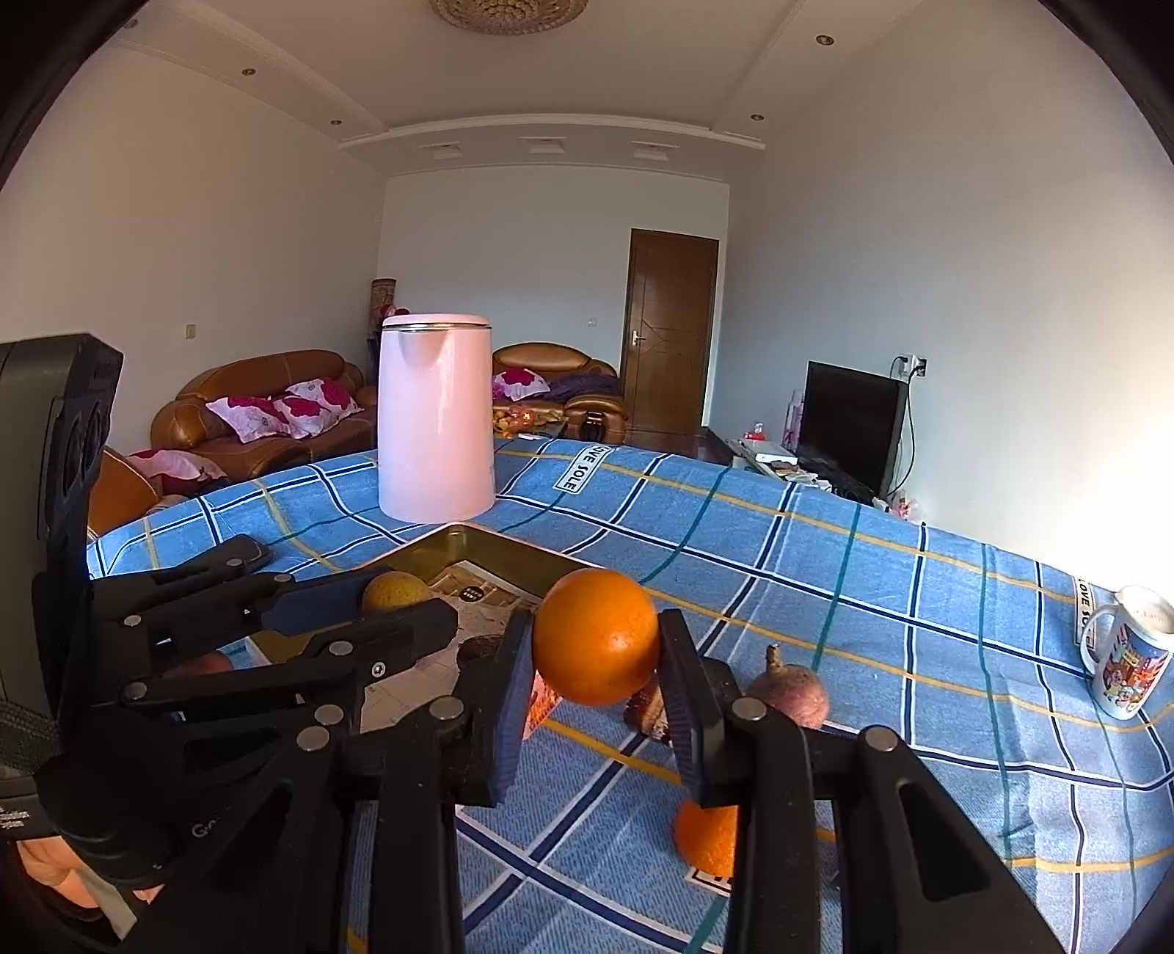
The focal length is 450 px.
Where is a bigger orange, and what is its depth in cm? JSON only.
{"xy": [596, 637], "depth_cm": 10.3}
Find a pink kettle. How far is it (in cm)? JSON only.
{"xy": [434, 359], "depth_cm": 39.9}
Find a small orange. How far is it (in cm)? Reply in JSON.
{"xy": [703, 833], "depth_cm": 13.8}
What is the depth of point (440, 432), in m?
0.431
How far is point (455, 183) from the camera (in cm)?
353.9
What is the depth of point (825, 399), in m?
1.809
